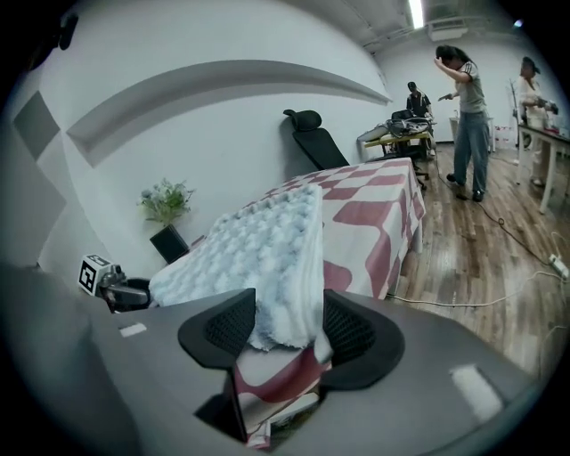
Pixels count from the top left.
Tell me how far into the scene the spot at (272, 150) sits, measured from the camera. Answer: 75.4 cm
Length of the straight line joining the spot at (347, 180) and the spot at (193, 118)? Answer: 74.6 cm
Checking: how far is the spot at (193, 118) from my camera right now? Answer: 47.6 cm
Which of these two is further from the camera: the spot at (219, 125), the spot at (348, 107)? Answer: the spot at (348, 107)
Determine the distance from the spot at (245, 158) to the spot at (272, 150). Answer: 19.2 cm
